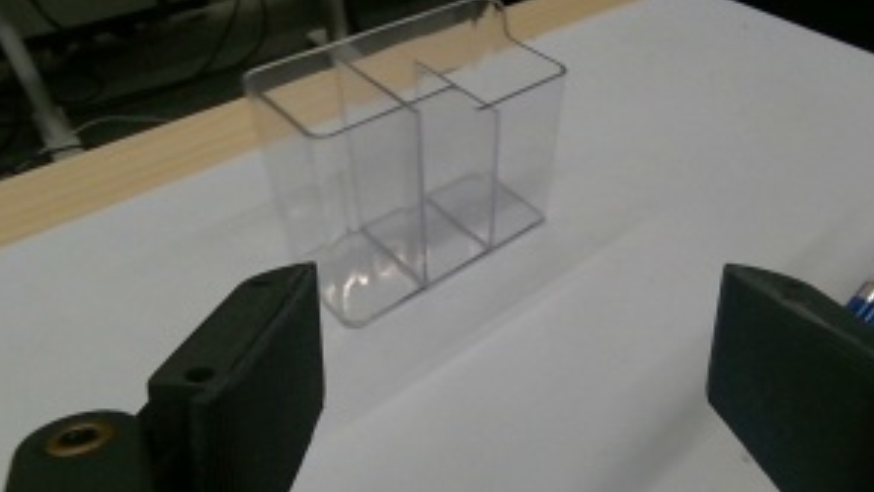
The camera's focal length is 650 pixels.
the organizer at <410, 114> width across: 13.4 centimeters.
